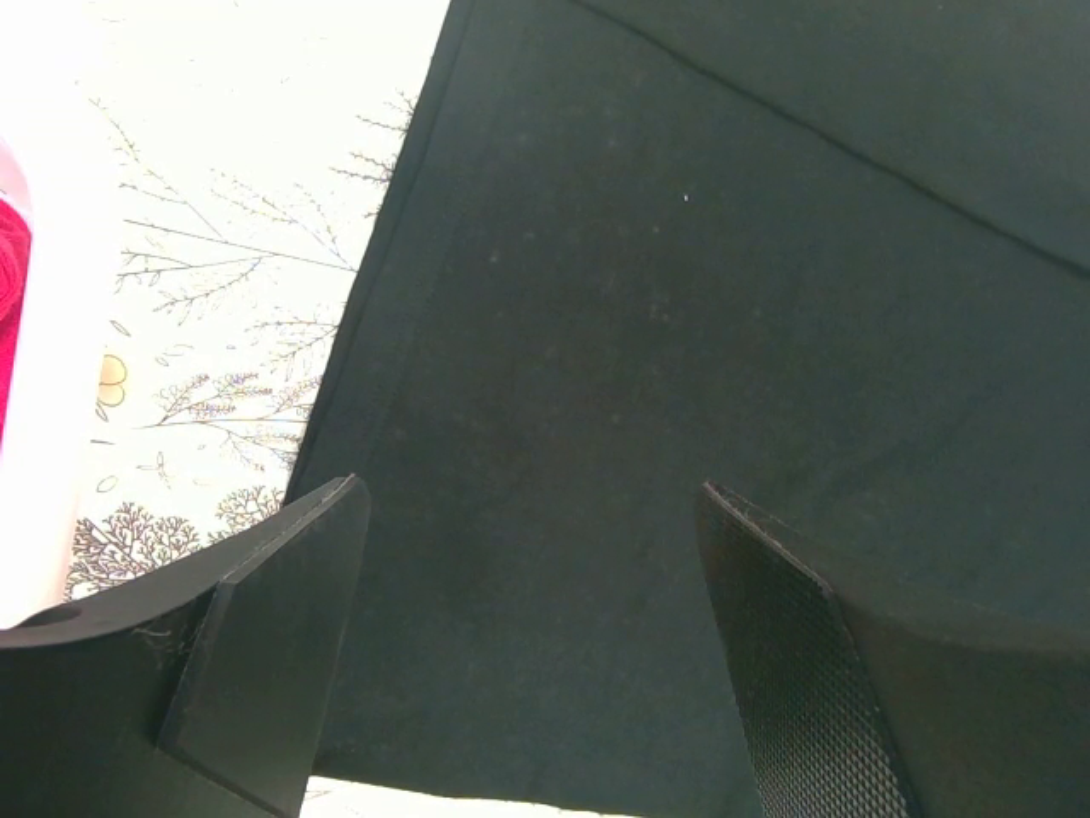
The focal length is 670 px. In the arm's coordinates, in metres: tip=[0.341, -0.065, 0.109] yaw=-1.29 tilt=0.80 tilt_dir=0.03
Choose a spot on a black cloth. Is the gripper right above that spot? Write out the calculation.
Black cloth: at (758, 247)
Going straight down, the gripper lands at: (465, 438)
Error right in the picture ≈ 0.111 m
Error up in the picture ≈ 0.070 m
Picture right, in the arm's axes = (cos(yaw), sin(yaw)) = (cos(-1.29), sin(-1.29)) = (0.277, -0.961)
Picture up, in the arm's axes = (-sin(yaw), cos(yaw)) = (0.961, 0.277)
Move = error right × picture right + error up × picture up = 0.111 × (0.277, -0.961) + 0.070 × (0.961, 0.277) = (0.098, -0.087) m
New position = tip + move = (0.341, -0.065) + (0.098, -0.087) = (0.439, -0.152) m
Distance to move = √(0.098² + (-0.087)²) = 0.131 m
Lined up (within 0.02 m)? 0.131 ≥ 0.02, so no
